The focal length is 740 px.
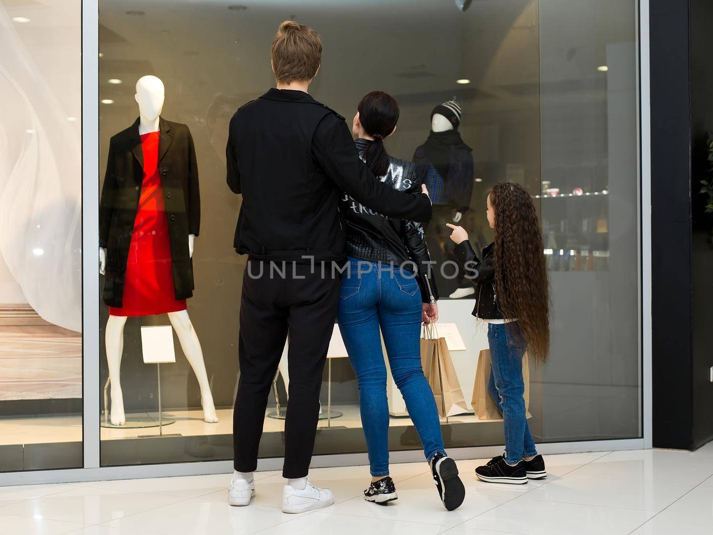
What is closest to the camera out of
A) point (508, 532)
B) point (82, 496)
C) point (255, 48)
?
point (508, 532)

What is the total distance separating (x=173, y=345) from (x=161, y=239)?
1.60 feet

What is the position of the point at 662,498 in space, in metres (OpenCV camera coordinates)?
(1.19, 0.89, 2.87)

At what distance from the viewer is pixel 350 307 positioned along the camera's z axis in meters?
2.70

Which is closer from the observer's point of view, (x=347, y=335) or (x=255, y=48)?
(x=347, y=335)

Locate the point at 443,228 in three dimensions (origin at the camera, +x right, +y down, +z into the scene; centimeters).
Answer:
(45, -20, 383)

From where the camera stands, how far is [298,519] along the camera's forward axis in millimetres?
2560

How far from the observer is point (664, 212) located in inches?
151

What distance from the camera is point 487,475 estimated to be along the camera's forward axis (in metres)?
3.11

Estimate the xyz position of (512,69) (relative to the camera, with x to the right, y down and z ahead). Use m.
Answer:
(0.82, -1.03, 3.88)

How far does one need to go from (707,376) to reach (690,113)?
139 centimetres

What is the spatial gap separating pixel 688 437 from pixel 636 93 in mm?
1819

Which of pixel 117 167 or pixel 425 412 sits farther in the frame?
pixel 117 167

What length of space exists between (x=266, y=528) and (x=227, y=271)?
139 centimetres

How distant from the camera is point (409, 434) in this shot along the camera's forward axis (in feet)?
11.8

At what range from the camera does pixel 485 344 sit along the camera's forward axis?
12.5 ft

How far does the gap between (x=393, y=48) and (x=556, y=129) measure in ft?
3.14

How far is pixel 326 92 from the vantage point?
3.74m

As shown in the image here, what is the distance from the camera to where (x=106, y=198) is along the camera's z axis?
3.30 metres

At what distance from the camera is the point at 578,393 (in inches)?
154

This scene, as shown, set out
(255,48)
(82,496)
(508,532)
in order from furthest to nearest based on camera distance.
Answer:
(255,48) > (82,496) > (508,532)

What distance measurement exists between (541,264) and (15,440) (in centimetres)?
236

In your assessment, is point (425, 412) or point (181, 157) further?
point (181, 157)
